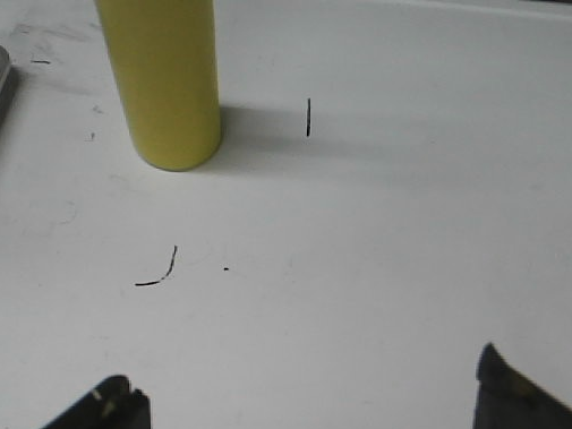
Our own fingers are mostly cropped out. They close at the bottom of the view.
Question for the scene: gripper goes 16 centimetres ahead in its facing direction — is the bottle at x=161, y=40 still beyond it?
=> Yes.
Shift the hand to face the bottle: how much over and up or down in centimetres? A rough figure will do. Tell me briefly.
=> About 8 centimetres to the left and 7 centimetres up.
